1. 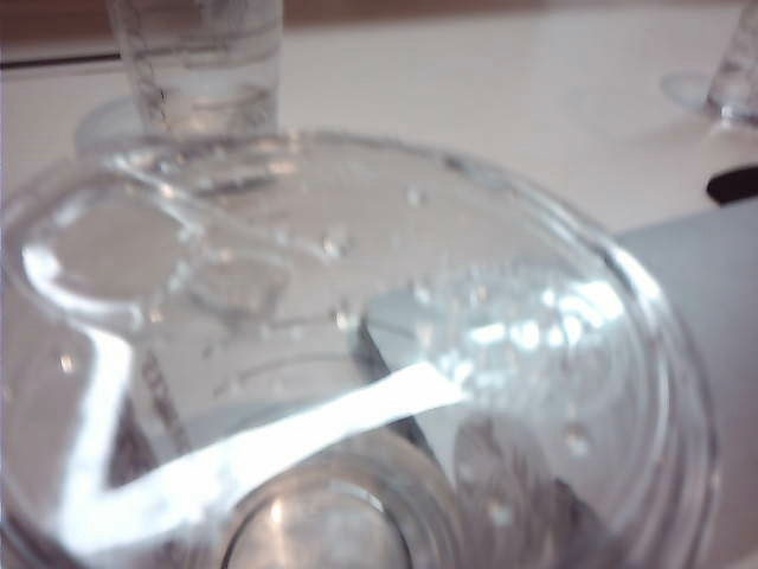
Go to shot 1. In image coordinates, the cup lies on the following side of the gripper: left.
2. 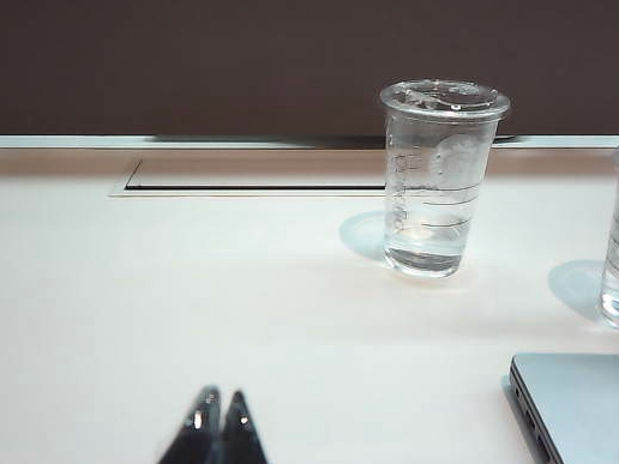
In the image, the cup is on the right.
